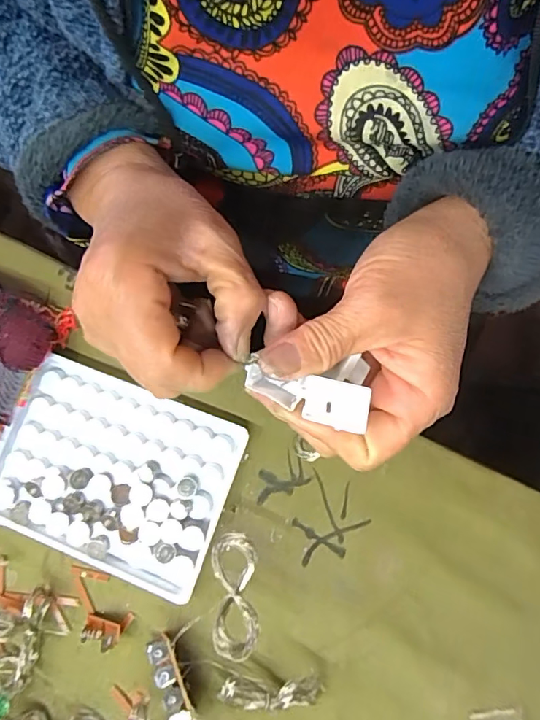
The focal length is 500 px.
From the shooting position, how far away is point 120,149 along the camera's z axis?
0.783ft

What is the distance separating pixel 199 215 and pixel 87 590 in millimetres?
208

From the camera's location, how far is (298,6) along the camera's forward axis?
0.209 m

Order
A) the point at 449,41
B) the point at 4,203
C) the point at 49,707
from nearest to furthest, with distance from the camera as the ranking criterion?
the point at 449,41 → the point at 49,707 → the point at 4,203

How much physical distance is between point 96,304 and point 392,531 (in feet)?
0.612

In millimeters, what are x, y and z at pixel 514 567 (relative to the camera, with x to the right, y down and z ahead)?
(123, 103, 266)

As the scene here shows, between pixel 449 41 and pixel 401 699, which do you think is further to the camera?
pixel 401 699

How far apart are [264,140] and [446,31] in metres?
0.103

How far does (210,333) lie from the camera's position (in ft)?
0.742

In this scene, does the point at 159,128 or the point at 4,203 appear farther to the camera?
the point at 4,203

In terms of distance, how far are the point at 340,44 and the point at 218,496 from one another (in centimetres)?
23.5

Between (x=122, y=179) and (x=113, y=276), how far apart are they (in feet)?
0.230

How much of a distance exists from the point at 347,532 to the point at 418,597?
0.045 m

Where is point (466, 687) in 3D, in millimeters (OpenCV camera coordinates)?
(96, 157, 264)

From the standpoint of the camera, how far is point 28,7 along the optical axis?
0.234 m

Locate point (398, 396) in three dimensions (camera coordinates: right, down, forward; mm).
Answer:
(53, 14, 213)

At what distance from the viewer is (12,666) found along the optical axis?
0.281 meters

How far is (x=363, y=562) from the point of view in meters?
0.272

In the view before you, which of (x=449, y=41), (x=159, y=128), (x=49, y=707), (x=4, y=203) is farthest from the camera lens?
(x=4, y=203)

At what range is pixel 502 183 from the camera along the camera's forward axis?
8.28 inches

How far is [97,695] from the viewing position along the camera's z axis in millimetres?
280

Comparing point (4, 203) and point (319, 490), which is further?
point (4, 203)

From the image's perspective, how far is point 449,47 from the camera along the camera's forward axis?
0.205 m
